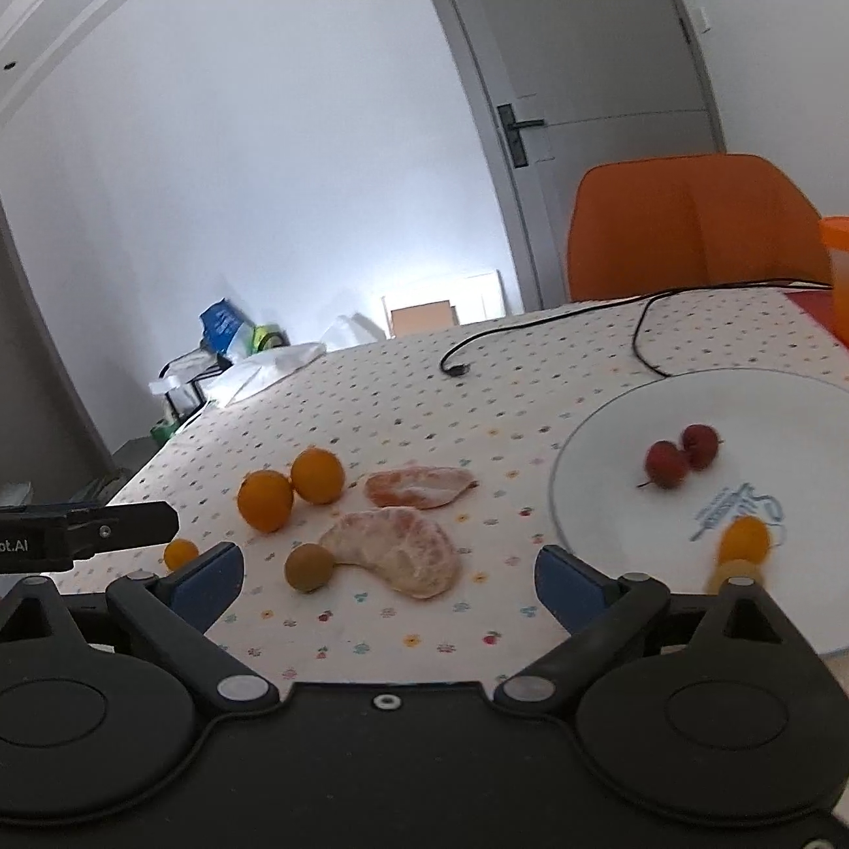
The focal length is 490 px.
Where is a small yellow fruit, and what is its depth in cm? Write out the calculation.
Position in the image: (309, 564)
Endpoints: (287, 557), (330, 579)
Size in the image = sqrt((330 - 287)**2 + (579 - 557)**2) = 48 px
Actual size ~ 2.6 cm
Depth = focal length * actual size / size in the image = 490 * 2.6 / 48 = 26.5 cm
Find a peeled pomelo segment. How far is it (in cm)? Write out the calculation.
Position in the image: (397, 543)
Endpoints: (380, 576), (412, 507)
Size in the image = sqrt((412 - 380)**2 + (576 - 507)**2) = 76 px
Actual size ~ 4.2 cm
Depth = focal length * actual size / size in the image = 490 * 4.2 / 76 = 27.1 cm
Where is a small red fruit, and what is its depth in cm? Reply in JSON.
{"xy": [665, 464], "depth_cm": 22.3}
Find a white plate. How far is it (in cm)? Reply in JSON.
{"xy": [806, 458], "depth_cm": 19.6}
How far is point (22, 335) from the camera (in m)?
2.089
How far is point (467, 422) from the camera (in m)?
0.377
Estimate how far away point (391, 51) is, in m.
1.339
